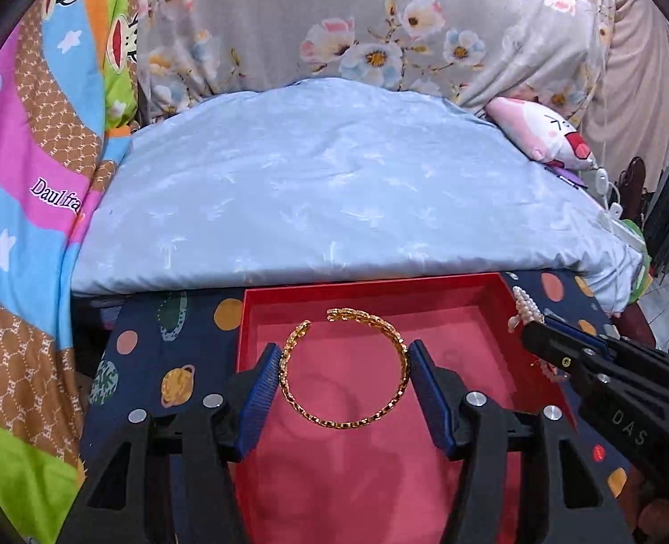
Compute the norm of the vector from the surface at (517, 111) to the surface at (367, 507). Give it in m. My estimate is 1.090 m.
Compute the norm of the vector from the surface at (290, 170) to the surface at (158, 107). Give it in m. My estimate is 0.770 m.
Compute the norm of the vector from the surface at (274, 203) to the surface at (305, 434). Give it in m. My estimate is 0.257 m.
